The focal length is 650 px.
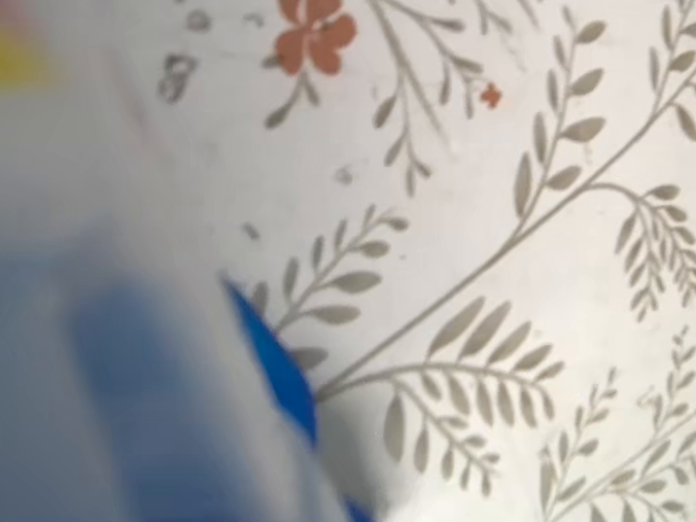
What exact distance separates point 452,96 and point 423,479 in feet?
0.19

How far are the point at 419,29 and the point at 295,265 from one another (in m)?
0.04

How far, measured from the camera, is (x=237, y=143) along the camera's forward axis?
0.09 metres

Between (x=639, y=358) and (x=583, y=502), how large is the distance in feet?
0.10

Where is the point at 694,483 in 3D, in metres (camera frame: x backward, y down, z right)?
(-0.147, 0.047, 0.080)

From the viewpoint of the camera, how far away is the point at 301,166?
9.3cm

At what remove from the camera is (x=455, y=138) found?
0.10m

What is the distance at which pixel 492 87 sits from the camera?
0.10 meters

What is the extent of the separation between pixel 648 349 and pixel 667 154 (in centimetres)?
3.9

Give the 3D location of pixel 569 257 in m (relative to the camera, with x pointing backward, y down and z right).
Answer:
(-0.119, -0.001, 0.042)

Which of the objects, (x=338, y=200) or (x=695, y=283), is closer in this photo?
(x=338, y=200)

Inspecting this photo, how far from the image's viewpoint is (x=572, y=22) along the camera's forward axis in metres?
0.11

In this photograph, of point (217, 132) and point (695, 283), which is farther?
point (695, 283)

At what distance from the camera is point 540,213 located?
0.11 meters

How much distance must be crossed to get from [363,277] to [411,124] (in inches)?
0.92

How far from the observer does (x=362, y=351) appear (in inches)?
4.02

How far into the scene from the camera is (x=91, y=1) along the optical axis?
0.08m

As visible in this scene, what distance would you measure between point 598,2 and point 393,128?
50 millimetres

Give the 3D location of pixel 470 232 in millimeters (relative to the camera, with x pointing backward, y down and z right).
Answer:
(-108, -5, 21)

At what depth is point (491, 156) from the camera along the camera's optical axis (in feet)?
0.35
